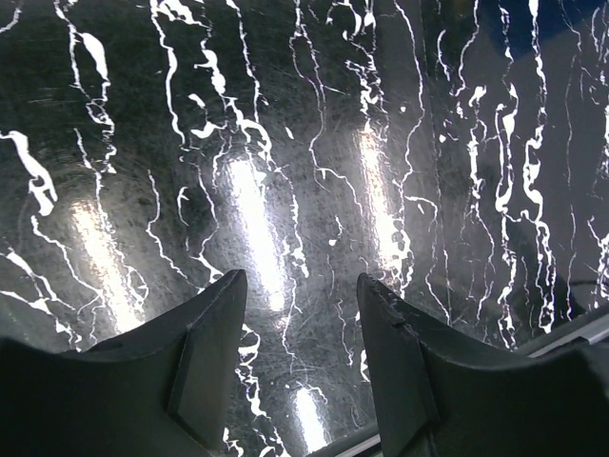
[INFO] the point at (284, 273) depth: 0.30 meters
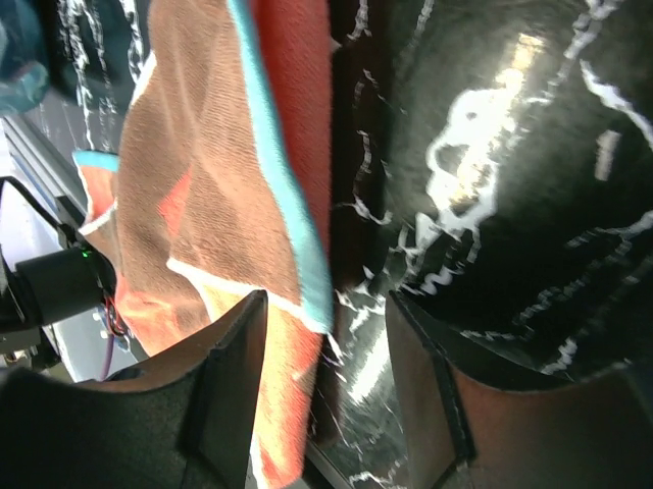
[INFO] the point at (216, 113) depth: 0.16 meters
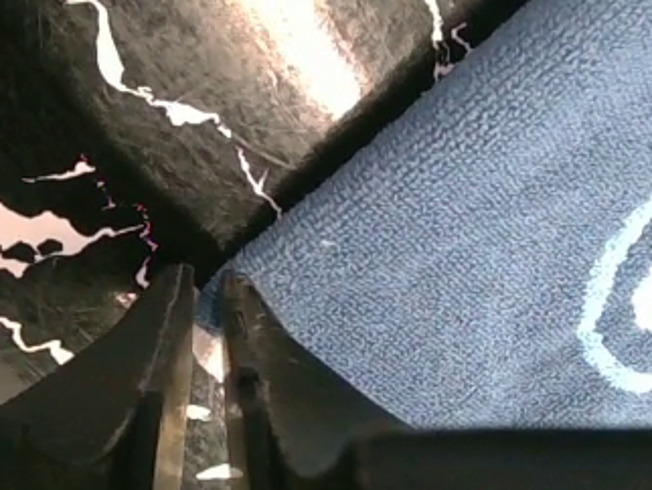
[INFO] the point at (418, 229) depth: 0.16 meters
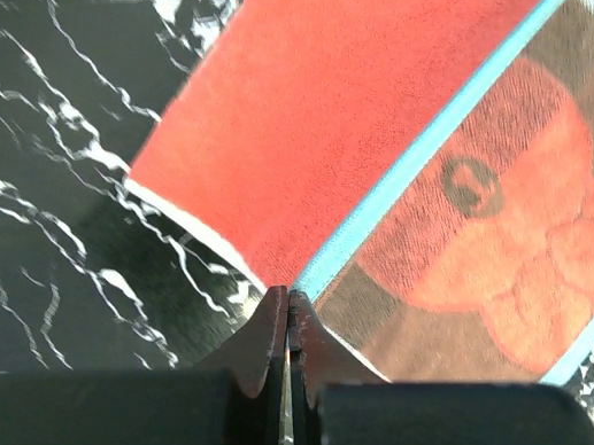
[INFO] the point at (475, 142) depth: 0.27 meters
